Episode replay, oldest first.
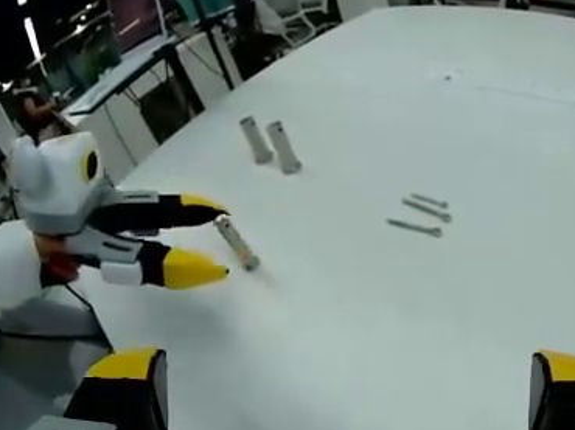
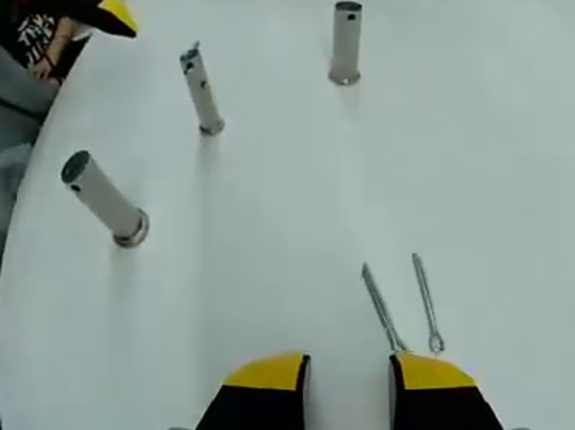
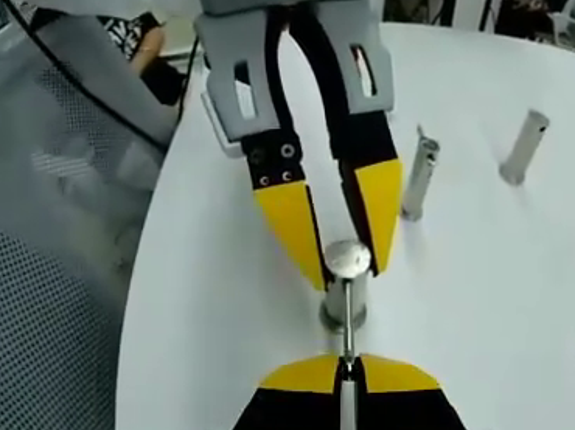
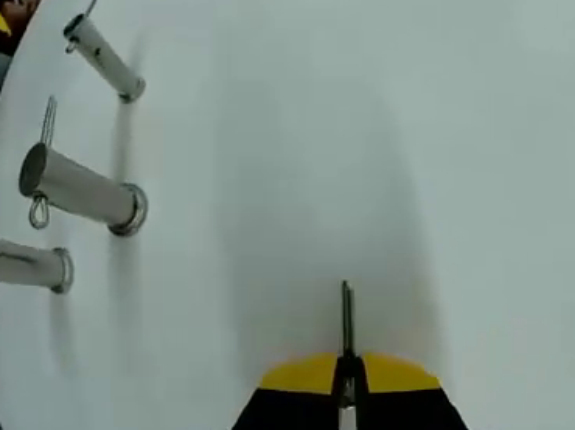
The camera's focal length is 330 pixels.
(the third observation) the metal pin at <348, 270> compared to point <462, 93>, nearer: the metal pin at <348, 270>
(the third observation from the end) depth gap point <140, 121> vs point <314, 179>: 4.7 cm
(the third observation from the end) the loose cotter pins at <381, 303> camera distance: 15.4 cm
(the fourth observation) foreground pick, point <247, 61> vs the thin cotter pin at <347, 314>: the thin cotter pin at <347, 314>
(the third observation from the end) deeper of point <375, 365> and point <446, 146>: point <446, 146>
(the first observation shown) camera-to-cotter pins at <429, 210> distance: 28.6 cm
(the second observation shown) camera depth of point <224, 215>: 19.0 cm
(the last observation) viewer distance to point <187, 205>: 14.7 cm
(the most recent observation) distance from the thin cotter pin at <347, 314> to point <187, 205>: 8.4 cm
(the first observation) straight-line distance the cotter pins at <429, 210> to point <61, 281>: 34.6 cm
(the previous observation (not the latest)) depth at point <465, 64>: 37.3 cm
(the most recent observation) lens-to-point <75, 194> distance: 11.2 cm
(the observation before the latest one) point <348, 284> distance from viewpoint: 12.9 cm
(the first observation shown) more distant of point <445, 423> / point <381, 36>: point <381, 36>
